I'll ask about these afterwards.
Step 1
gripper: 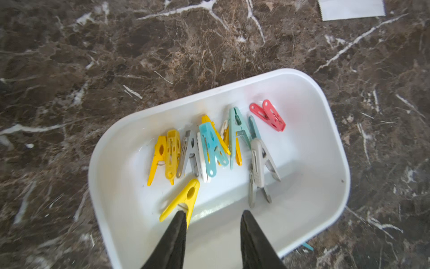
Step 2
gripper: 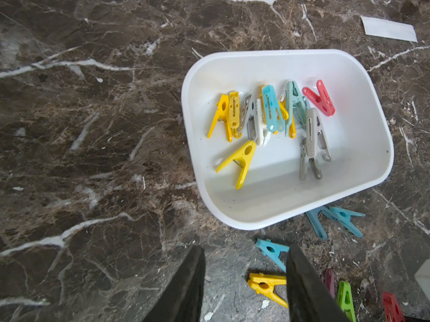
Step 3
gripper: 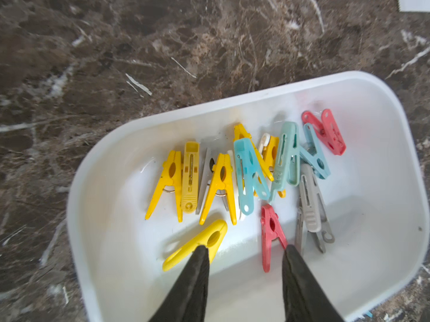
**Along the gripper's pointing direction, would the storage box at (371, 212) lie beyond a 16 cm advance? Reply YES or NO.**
NO

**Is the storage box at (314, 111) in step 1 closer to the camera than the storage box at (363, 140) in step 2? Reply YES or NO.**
YES

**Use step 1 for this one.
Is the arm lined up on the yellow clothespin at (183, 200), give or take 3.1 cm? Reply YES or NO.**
NO

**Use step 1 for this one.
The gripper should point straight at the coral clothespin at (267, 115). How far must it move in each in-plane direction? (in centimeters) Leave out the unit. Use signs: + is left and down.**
(-7, -2)

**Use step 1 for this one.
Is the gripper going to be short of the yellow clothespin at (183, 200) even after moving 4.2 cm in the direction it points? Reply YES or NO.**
YES

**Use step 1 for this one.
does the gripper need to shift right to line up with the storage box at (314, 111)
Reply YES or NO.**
YES

